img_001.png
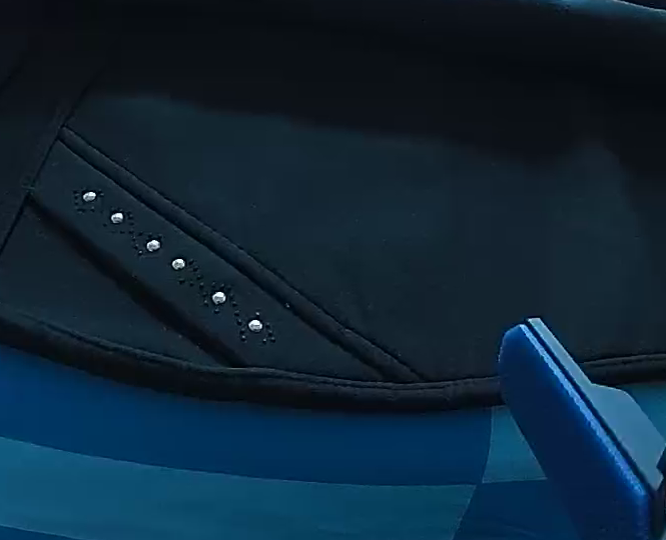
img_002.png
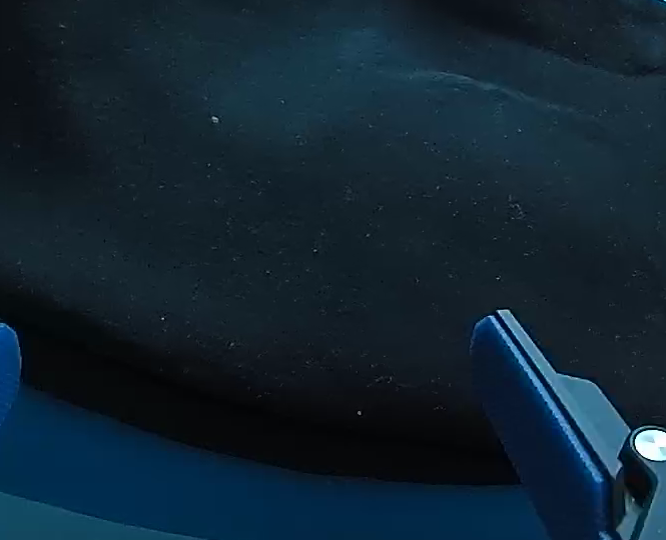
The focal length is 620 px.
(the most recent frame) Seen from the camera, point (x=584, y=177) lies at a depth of 19.4 cm.
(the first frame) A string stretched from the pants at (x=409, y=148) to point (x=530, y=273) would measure 7.1 cm.
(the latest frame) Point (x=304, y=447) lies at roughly 13.9 cm from the camera.
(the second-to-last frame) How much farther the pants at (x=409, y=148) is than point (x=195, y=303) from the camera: 5.2 cm.
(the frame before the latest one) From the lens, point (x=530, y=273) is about 22.5 cm away.
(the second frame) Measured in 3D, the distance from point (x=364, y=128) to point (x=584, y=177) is 8.2 cm.
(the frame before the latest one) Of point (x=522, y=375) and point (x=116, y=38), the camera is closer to point (x=522, y=375).
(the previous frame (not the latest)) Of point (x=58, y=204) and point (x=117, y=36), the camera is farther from point (x=117, y=36).
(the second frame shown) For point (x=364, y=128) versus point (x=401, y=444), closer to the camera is point (x=401, y=444).
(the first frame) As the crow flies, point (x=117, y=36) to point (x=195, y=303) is 14.2 cm.
